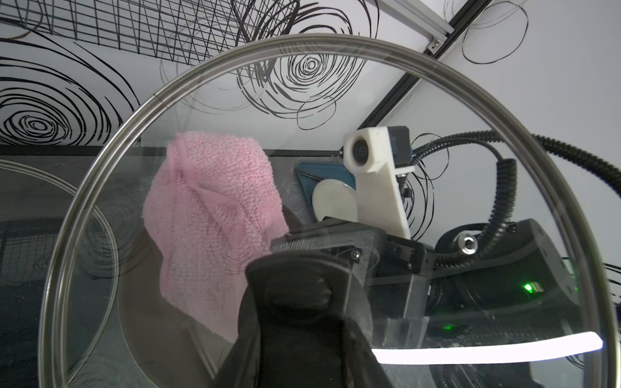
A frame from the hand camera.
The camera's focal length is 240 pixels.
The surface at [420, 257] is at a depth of 6.2 inches.
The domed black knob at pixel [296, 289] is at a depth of 3.2 inches.
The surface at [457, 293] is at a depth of 7.8 inches.
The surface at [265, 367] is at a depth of 3.0 inches.
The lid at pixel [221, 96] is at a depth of 19.5 inches.
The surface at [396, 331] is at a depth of 6.1 inches.
